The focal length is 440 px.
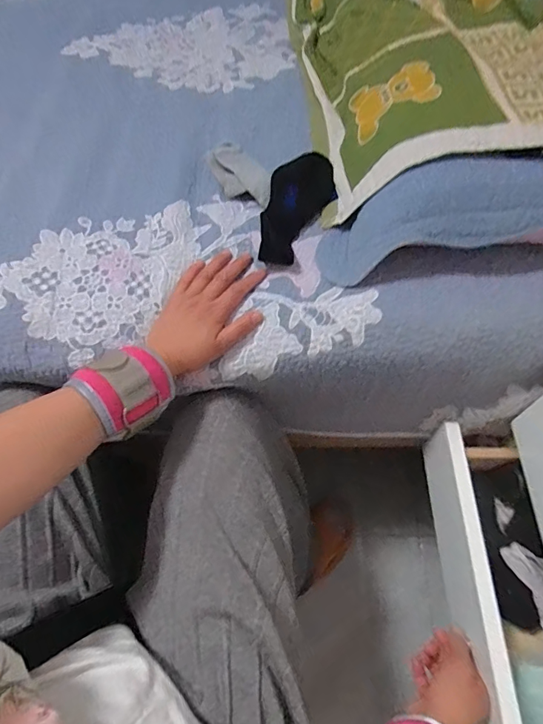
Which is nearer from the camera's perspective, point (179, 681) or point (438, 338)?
point (179, 681)

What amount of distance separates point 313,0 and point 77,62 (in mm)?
448

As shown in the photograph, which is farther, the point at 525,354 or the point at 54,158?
the point at 54,158

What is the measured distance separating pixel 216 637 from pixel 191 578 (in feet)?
0.184

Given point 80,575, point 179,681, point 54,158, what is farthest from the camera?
point 54,158

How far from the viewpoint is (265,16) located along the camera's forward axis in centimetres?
81.7

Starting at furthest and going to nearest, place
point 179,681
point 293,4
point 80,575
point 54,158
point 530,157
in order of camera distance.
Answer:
1. point 293,4
2. point 54,158
3. point 80,575
4. point 530,157
5. point 179,681

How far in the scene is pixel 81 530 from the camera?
0.499m

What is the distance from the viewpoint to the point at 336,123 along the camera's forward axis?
640mm

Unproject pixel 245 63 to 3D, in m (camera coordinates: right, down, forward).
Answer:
(-0.044, -0.498, 0.741)

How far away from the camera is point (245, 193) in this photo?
57.3 centimetres

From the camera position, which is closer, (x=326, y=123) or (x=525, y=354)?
(x=525, y=354)

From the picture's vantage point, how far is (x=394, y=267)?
1.628 feet

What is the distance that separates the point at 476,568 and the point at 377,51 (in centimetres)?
67.4

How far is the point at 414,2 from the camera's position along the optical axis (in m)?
0.630

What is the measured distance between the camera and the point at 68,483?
0.506m

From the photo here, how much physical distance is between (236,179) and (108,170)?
0.189 metres

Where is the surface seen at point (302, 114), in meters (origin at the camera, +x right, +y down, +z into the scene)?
(0.045, -0.360, 0.646)

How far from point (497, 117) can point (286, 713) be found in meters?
0.602

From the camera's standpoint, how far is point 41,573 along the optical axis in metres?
0.461

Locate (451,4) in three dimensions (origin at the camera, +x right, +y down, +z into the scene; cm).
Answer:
(24.6, -48.8, 60.6)

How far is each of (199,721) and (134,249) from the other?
474mm

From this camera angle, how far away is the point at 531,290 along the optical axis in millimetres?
483
